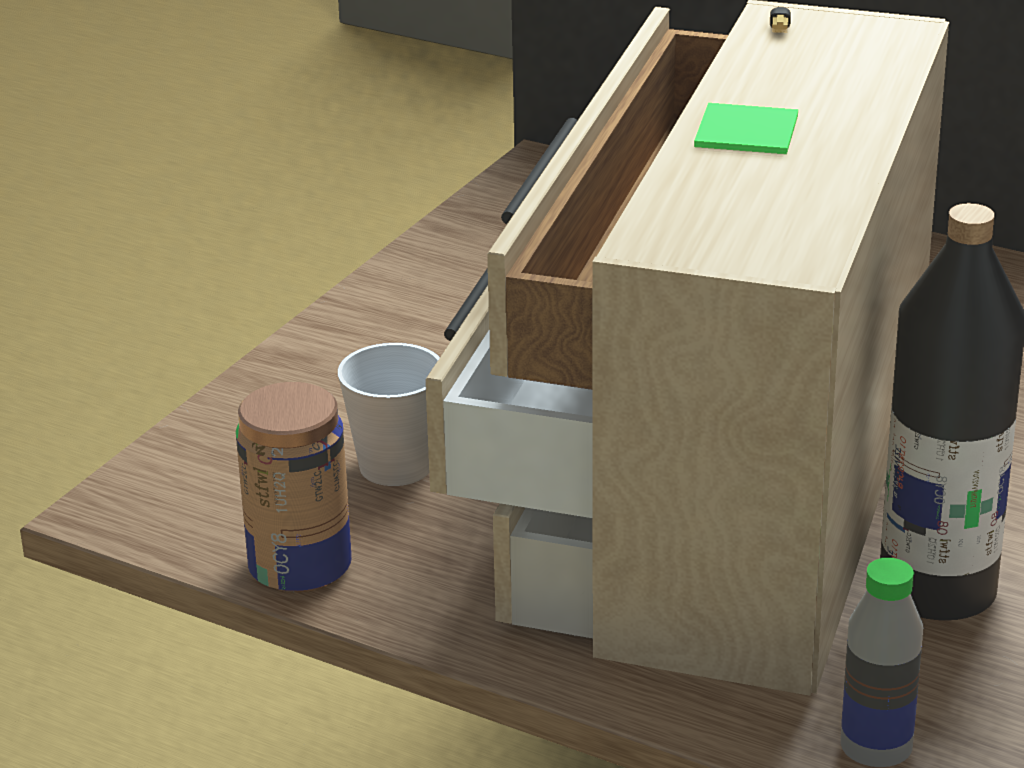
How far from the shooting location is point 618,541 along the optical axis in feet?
5.391

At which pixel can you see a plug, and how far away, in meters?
(780, 19), 1.847 meters

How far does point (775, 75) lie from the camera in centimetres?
178.6

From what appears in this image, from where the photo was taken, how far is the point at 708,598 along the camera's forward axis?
5.395 feet

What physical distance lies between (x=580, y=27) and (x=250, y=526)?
79.6 centimetres

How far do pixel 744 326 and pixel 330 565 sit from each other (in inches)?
16.24

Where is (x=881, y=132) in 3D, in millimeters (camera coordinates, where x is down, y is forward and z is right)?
(-180, 1697, 265)

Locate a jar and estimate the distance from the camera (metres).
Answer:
(293, 486), 1.720 metres

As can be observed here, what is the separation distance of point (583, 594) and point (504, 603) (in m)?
0.062

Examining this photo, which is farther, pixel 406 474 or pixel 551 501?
pixel 406 474

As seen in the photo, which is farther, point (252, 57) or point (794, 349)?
point (252, 57)

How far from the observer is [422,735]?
2.652 metres

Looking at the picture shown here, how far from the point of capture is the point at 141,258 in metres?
3.643

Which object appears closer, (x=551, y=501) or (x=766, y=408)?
(x=766, y=408)

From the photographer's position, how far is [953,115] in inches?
86.18

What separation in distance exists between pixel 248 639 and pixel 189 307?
82.9 cm

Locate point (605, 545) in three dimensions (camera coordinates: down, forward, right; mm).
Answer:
(113, 1648, 65)

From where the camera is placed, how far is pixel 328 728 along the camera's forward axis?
2665mm

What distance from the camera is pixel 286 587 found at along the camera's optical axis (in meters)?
1.767
